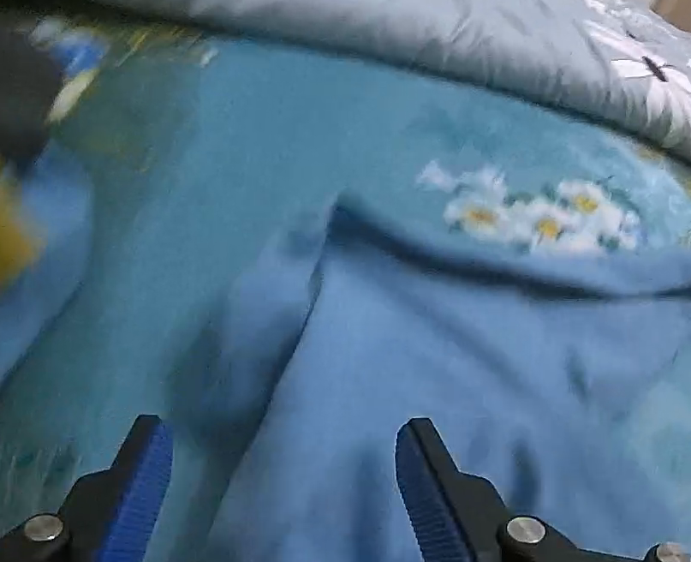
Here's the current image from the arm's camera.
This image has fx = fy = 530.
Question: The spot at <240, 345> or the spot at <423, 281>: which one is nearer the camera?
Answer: spot at <240, 345>

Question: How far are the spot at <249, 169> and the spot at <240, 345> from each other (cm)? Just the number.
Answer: 12.3

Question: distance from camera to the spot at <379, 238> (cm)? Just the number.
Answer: 29.7

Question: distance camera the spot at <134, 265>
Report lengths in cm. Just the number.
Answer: 24.2

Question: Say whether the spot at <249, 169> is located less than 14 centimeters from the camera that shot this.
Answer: Nope.

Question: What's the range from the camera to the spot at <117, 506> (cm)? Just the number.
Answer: 7.7

